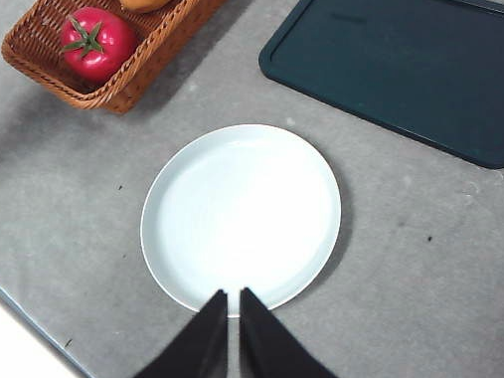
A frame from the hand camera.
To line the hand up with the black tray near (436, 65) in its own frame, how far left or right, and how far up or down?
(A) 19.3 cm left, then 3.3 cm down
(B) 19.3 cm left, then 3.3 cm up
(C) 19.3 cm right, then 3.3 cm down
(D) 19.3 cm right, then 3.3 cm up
(D) 19.3 cm right, then 3.3 cm up

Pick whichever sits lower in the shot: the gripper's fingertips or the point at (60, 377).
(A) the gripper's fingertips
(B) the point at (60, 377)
(B) the point at (60, 377)

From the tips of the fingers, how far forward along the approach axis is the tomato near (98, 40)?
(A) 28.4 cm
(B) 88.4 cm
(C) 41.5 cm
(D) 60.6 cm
(C) 41.5 cm

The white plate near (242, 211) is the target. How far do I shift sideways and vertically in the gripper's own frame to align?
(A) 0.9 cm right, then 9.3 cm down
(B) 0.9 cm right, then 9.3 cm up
(A) 0.9 cm right, then 9.3 cm down

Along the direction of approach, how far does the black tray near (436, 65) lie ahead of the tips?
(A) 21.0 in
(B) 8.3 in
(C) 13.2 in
(C) 13.2 in

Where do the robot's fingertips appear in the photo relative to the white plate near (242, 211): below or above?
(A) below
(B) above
(A) below

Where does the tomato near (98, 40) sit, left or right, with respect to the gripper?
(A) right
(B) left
(B) left

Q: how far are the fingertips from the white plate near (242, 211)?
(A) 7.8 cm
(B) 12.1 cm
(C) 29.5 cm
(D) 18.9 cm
(C) 29.5 cm

